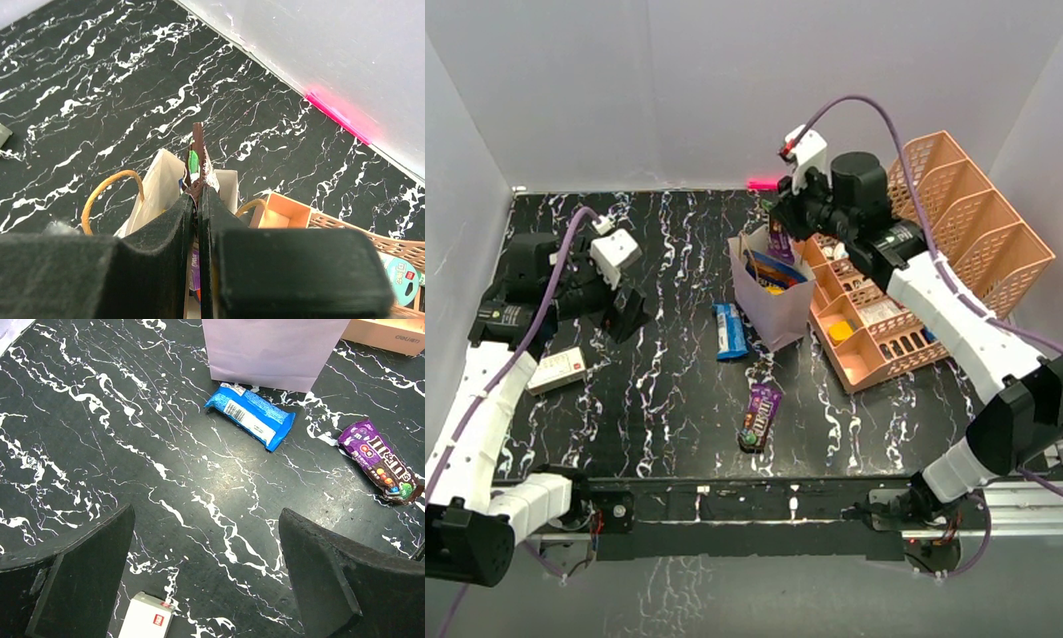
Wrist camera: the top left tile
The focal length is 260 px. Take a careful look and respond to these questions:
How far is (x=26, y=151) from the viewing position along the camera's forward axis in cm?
46.2

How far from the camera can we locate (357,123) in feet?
1.68

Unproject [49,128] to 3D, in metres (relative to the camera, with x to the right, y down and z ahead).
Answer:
(-0.303, -0.062, 0.480)

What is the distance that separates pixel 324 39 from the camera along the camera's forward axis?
1.477ft

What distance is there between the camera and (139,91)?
521 millimetres

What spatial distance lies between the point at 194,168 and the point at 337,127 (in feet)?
1.53

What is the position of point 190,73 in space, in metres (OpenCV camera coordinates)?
(-0.047, -0.185, 0.545)

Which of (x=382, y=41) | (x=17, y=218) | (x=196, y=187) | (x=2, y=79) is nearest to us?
(x=196, y=187)

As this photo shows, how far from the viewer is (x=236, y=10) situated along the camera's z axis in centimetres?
53.7

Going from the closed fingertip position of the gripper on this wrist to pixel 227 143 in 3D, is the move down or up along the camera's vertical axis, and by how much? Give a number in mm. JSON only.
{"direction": "up", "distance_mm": 52}

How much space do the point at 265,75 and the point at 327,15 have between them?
16.4cm

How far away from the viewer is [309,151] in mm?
497

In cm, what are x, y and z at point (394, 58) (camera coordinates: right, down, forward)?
(27.8, -15.7, 39.5)

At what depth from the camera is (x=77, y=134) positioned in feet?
1.57

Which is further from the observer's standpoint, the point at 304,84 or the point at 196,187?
the point at 304,84

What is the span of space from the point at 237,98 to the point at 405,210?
1.221 ft

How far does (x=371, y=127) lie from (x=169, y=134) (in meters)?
0.39

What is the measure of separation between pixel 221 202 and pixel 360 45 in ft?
1.42

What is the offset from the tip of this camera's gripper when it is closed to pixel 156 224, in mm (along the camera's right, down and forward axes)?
(-11, 4, -62)

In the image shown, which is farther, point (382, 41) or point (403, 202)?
point (403, 202)

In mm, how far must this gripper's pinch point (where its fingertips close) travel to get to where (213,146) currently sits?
342

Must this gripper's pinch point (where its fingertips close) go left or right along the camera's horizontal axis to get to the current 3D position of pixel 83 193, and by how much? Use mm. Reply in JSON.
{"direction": "left", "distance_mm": 212}

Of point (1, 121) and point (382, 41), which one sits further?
point (1, 121)

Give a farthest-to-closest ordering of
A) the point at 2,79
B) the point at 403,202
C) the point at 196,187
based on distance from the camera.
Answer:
1. the point at 2,79
2. the point at 403,202
3. the point at 196,187

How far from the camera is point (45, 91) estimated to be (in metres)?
0.51

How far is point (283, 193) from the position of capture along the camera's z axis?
46.4 cm

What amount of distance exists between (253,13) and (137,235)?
0.55 m
